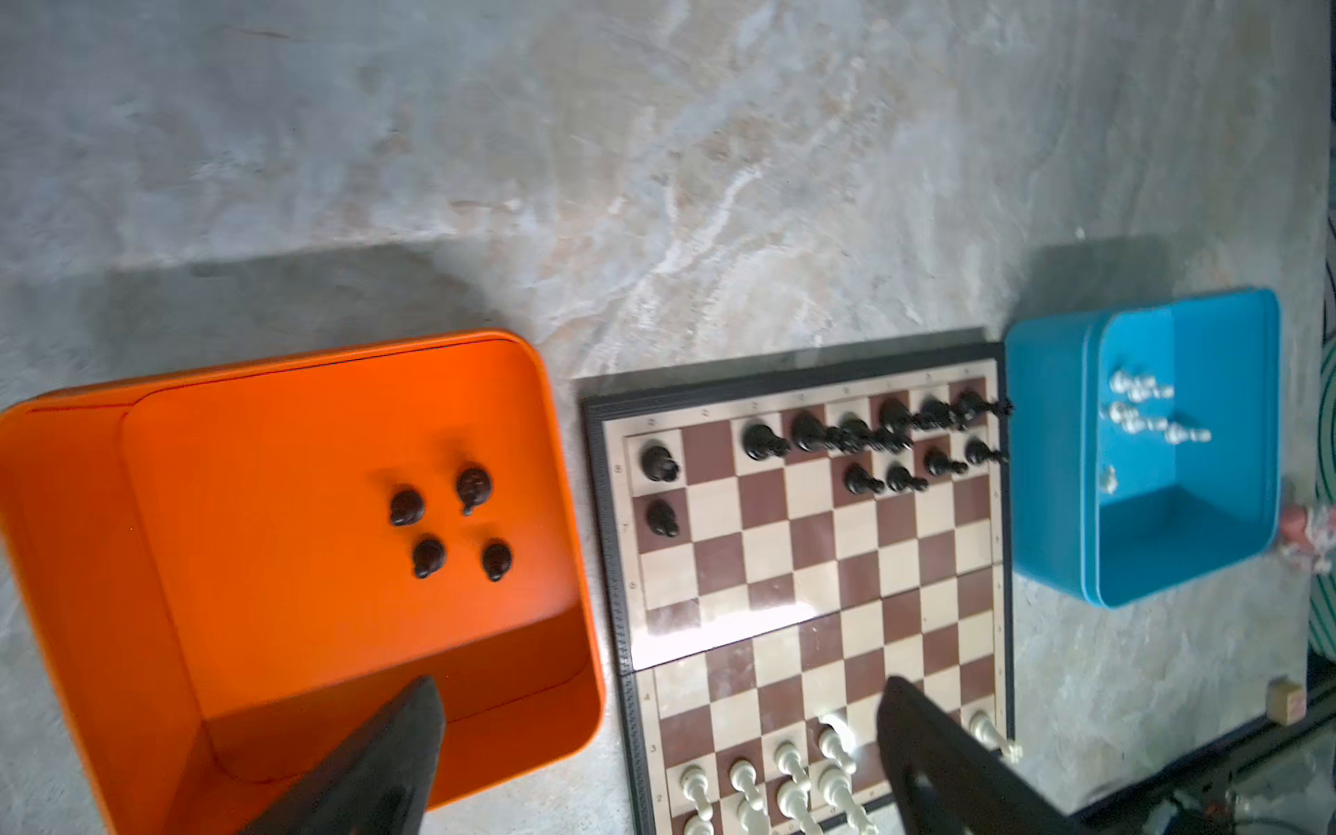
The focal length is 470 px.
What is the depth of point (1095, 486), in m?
0.290
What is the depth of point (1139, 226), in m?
0.366
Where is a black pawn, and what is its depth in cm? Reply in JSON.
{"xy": [661, 467], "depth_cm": 23.4}
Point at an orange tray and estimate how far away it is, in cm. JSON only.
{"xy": [234, 613], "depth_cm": 22.1}
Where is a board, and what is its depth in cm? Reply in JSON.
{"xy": [809, 589], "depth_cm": 29.2}
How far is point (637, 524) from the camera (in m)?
0.257
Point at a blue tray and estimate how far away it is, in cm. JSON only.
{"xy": [1190, 511], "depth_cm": 38.9}
